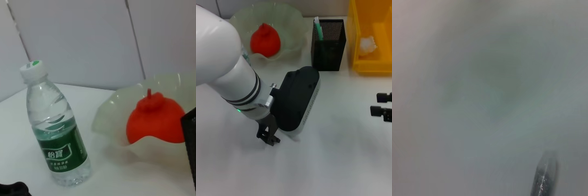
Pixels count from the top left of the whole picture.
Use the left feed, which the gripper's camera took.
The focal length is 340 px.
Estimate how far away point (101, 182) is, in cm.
46.6
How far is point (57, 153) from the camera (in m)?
0.453
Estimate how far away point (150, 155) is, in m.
0.452
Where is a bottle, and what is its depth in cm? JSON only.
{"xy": [55, 126], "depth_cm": 43.9}
